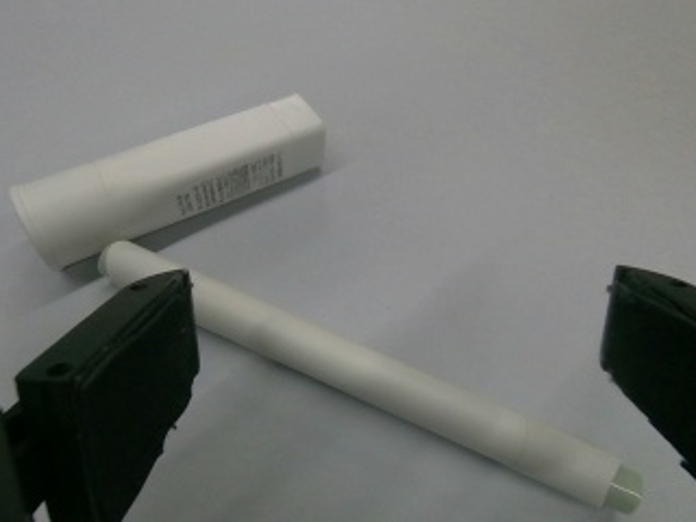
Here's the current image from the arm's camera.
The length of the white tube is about 8.8 centimeters.
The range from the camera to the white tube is 13.4 centimeters.
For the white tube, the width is 2.4 centimeters.
